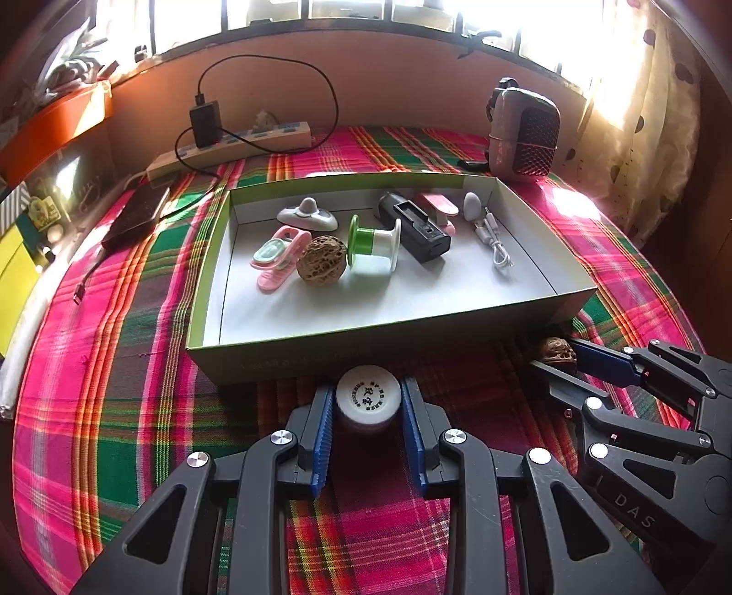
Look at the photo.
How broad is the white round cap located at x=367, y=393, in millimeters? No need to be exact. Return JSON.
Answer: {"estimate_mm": 26}
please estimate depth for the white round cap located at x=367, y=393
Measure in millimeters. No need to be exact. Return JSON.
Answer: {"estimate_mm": 110}
